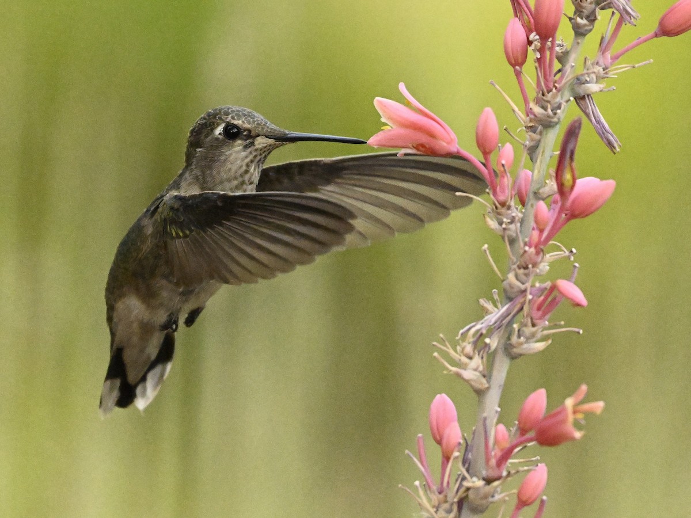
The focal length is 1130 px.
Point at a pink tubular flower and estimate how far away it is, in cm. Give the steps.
Pixel: (413, 128)
Endpoints: (374, 106), (457, 148)
Apparent span = sqrt((457 - 374)^2 + (148 - 106)^2) = 93 px
Actual span ≈ 1.7 cm
Depth = focal length * actual span / apparent span = 1130 * 1.7 / 93 = 20.7 cm
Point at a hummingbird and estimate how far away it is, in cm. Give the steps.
Pixel: (251, 231)
Endpoints: (107, 308), (462, 159)
Apparent span = sqrt((462 - 107)^2 + (308 - 159)^2) = 385 px
Actual span ≈ 9.7 cm
Depth = focal length * actual span / apparent span = 1130 * 9.7 / 385 = 28.5 cm
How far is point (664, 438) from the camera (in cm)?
36.5
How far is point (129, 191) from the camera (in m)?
0.381
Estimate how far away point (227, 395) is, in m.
0.380
